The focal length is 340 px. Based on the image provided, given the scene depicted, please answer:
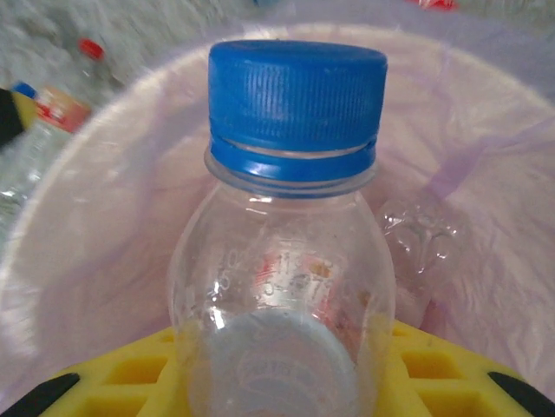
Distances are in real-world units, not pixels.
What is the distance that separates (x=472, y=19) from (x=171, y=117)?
452 mm

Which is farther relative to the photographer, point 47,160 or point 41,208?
point 47,160

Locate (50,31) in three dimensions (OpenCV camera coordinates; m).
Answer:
(-0.355, -0.275, 0.521)

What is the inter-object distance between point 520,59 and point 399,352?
1.599ft

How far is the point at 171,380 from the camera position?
6.1 cm

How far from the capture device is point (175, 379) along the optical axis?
6.1cm

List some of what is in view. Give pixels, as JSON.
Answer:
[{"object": "bottle", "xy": [290, 218]}]

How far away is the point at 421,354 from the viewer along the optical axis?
7.0cm

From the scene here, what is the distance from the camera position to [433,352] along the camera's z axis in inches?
2.76

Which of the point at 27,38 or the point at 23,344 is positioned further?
the point at 27,38

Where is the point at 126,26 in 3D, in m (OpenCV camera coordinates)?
(-0.229, -0.273, 0.502)

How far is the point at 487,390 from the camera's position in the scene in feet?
0.18

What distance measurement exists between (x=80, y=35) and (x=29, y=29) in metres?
0.09

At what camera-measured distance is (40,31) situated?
0.52 meters

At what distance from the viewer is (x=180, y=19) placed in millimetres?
490

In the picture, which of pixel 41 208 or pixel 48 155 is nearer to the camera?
pixel 41 208

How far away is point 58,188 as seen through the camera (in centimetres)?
15.0
